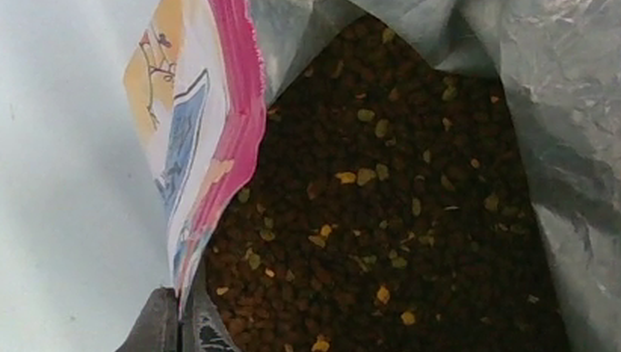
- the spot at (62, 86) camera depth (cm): 47.8
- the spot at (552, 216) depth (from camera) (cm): 22.7
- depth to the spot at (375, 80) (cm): 32.0
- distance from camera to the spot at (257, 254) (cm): 33.7
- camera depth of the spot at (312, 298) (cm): 33.9
